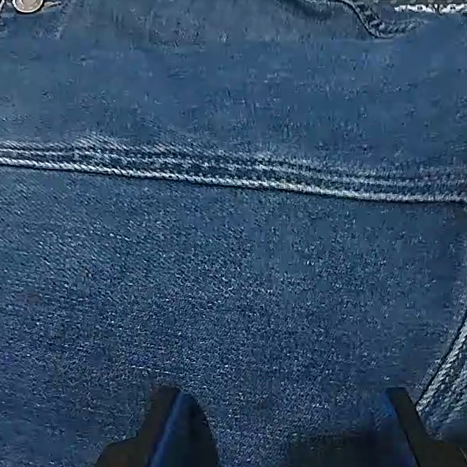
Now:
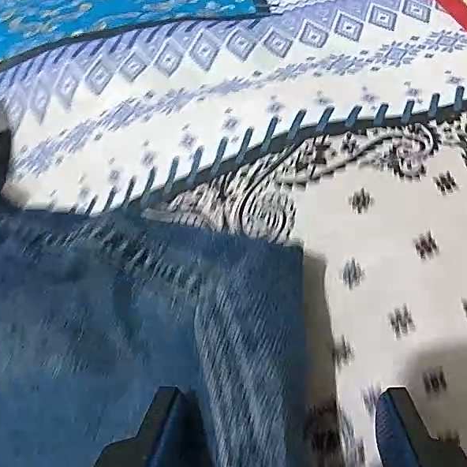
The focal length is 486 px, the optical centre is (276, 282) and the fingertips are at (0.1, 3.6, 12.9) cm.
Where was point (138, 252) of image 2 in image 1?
[375, 20]
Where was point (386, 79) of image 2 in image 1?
out of view
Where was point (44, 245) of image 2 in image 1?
out of view
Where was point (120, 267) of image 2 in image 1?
[363, 22]
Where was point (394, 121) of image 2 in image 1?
out of view
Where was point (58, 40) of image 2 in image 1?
out of view
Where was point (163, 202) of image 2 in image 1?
[390, 5]
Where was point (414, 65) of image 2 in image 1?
out of view
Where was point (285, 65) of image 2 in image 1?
out of view
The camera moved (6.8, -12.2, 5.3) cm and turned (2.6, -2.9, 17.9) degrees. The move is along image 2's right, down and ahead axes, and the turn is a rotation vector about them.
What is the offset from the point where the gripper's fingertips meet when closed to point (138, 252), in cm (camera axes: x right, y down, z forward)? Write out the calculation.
Same point in image 1: (375, 20)
Lens distortion: too large to triangulate
Estimated depth ≈ 15.2 cm
Right of the camera ≈ -4.5 cm
Down from the camera ≈ -1.0 cm
From the fingertips = (right, down, depth) - fingertips = (-4.5, -1.0, 15.2) - (0.1, 3.6, 12.9) = (-4.6, -4.6, 2.3) cm
If I closed now, would that point be between the fingertips? no
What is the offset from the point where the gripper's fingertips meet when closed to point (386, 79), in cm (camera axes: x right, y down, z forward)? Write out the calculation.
Same point in image 1: out of view, so can't triangulate
Estimated depth ≈ 17.8 cm
Right of the camera ≈ 4.4 cm
Down from the camera ≈ -8.1 cm
From the fingertips = (right, down, depth) - fingertips = (4.4, -8.1, 17.8) - (0.1, 3.6, 12.9) = (4.3, -11.7, 4.9) cm
If I closed now, would that point be between the fingertips? no
